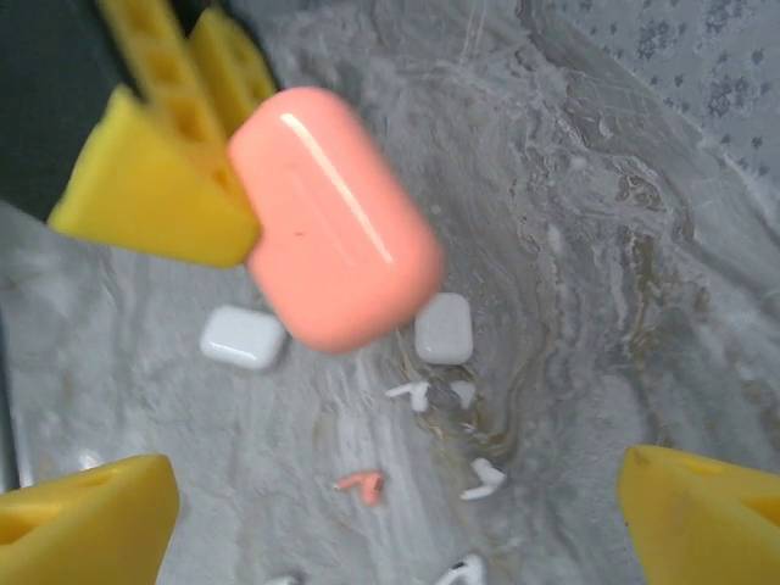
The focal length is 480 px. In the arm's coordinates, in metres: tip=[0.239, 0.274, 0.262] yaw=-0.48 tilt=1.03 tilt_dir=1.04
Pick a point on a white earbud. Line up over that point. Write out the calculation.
White earbud: at (472, 563)
Spot straight below the gripper: (366, 564)
Offset right in the picture ≈ 0.065 m
Offset up in the picture ≈ -0.001 m
Picture right, in the arm's axes = (cos(yaw), sin(yaw)) = (cos(-0.48), sin(-0.48)) = (0.887, -0.462)
Picture up, in the arm's axes = (-sin(yaw), cos(yaw)) = (0.462, 0.887)
Move = offset right × picture right + offset up × picture up = 0.065 × (0.887, -0.462) + (-0.001) × (0.462, 0.887) = (0.057, -0.031) m
Goal = tip + move = (0.239, 0.274) + (0.057, -0.031) = (0.296, 0.243) m
Distance to move = √(0.057² + (-0.031)²) = 0.065 m
Lined up already (within 0.02 m)? 0.065 ≥ 0.02, so no
